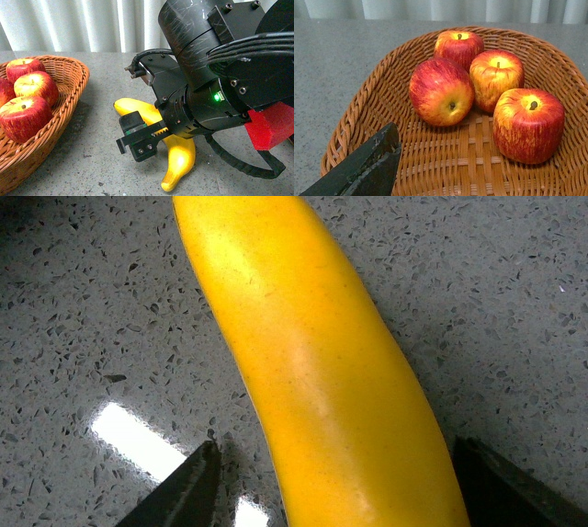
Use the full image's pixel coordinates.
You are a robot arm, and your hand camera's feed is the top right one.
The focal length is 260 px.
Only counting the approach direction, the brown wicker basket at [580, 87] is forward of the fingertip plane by 155 mm.
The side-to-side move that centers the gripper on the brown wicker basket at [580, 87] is 98 mm to the right.
